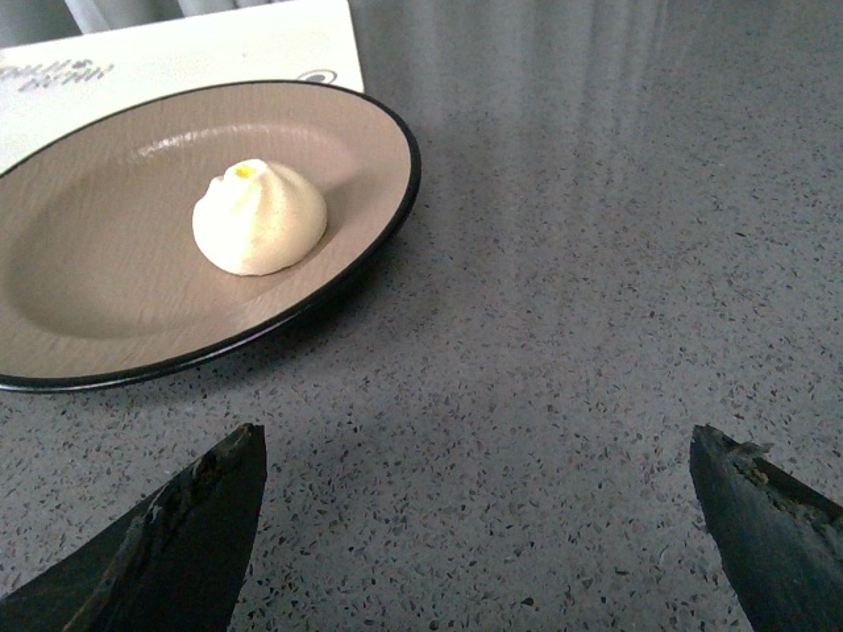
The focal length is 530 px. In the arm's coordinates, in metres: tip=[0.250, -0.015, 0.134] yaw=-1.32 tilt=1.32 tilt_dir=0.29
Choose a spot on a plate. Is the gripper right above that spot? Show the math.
Plate: pixel (81, 303)
Where the gripper would land: (486, 589)
Offset right in the picture: about -0.169 m
Offset up in the picture: about 0.114 m
Picture right, in the arm's axes = (cos(yaw), sin(yaw)) = (cos(-1.32), sin(-1.32)) = (0.248, -0.969)
Picture up, in the arm's axes = (-sin(yaw), cos(yaw)) = (0.969, 0.248)
Move = offset right * picture right + offset up * picture up = -0.169 * (0.248, -0.969) + 0.114 * (0.969, 0.248) = (0.069, 0.192) m
New position = tip + move = (0.250, -0.015) + (0.069, 0.192) = (0.319, 0.177) m
Length of the move = sqrt(0.069^2 + 0.192^2) = 0.204 m
Lined up (within 0.02 m)? 0.204 >= 0.02, so no
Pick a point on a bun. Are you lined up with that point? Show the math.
Bun: pixel (260, 219)
Where the gripper would land: (486, 589)
Offset right in the picture: about -0.078 m
Offset up in the picture: about 0.125 m
Picture right, in the arm's axes = (cos(yaw), sin(yaw)) = (cos(-1.32), sin(-1.32)) = (0.248, -0.969)
Picture up, in the arm's axes = (-sin(yaw), cos(yaw)) = (0.969, 0.248)
Move = offset right * picture right + offset up * picture up = -0.078 * (0.248, -0.969) + 0.125 * (0.969, 0.248) = (0.102, 0.107) m
New position = tip + move = (0.250, -0.015) + (0.102, 0.107) = (0.352, 0.092) m
Length of the move = sqrt(0.102^2 + 0.107^2) = 0.148 m
Lined up (within 0.02 m)? 0.148 >= 0.02, so no
